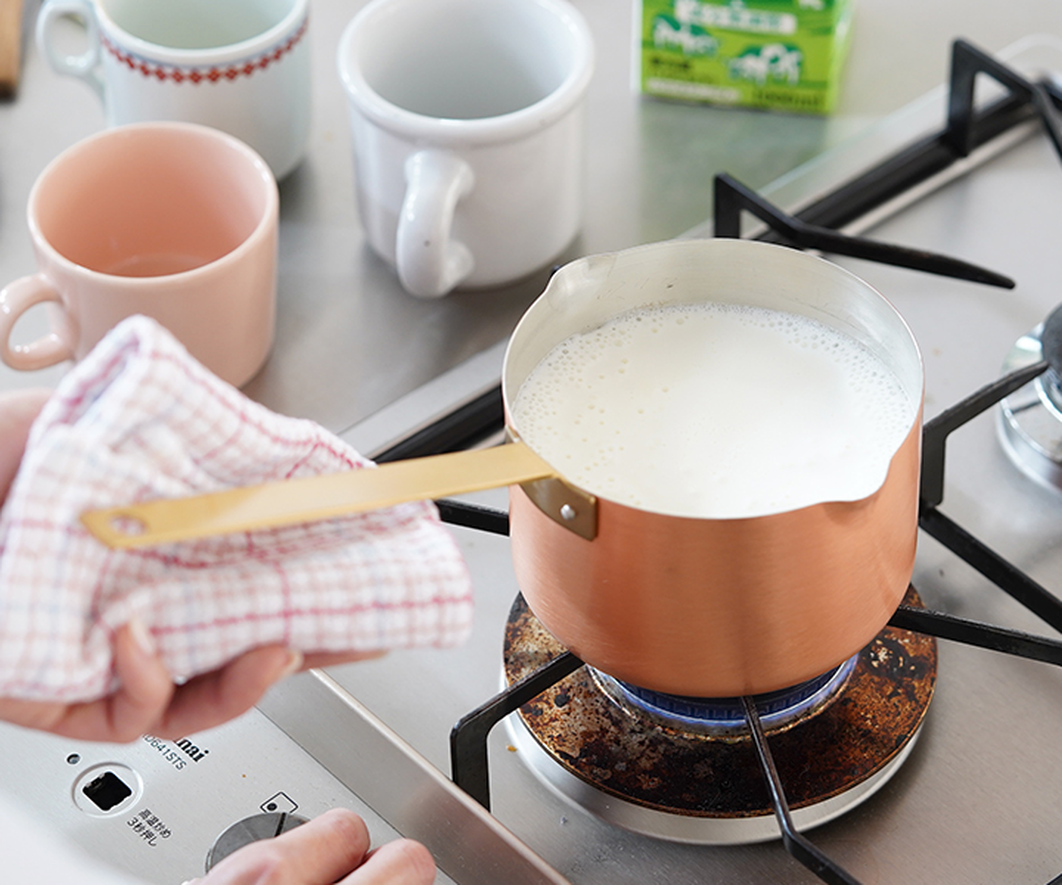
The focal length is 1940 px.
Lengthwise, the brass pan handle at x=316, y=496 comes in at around 13.6 centimetres.
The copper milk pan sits 61.3 centimetres from the camera.
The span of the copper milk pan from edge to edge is 14.6 centimetres.
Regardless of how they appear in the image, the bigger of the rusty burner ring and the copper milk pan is the copper milk pan.
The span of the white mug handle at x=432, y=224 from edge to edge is 2.3 centimetres.
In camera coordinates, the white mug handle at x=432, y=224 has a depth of 84.9 centimetres.
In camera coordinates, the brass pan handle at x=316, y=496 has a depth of 57.8 centimetres.
